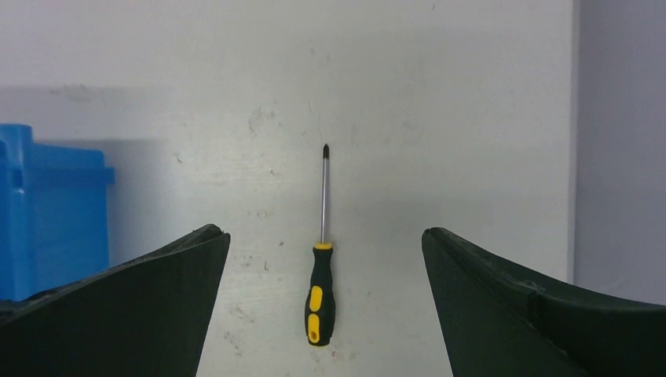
- camera depth of the spot at pixel (49, 167): 0.253 meters
- the spot at pixel (49, 167) ↔ the spot at pixel (206, 266) distance: 0.214 meters
- extra depth of the spot at pixel (528, 239) over the spot at pixel (206, 266): 0.242 meters
- the spot at pixel (228, 224) range from camera: 0.348 meters
- the spot at pixel (315, 267) distance to camera: 0.340 meters
